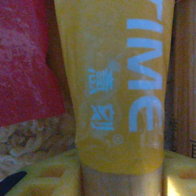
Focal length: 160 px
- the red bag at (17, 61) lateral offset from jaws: 4.3 centimeters to the left
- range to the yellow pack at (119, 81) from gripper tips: 5.4 centimeters
